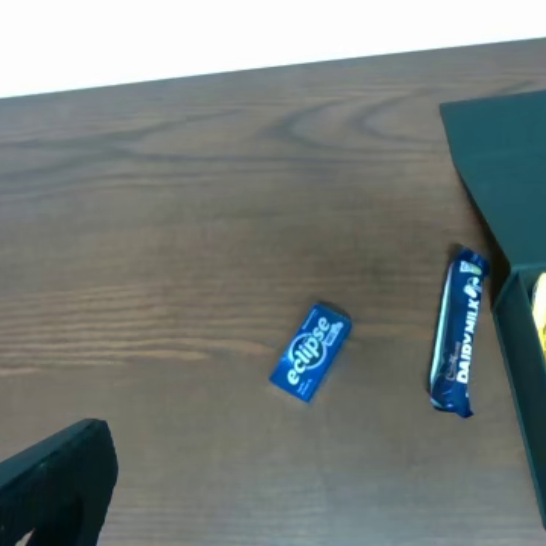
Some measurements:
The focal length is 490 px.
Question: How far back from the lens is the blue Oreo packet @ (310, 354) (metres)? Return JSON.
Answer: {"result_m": 0.414}

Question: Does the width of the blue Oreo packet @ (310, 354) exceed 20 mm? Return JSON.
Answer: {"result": true}

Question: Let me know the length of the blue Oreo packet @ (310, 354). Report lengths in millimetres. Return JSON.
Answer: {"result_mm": 79}

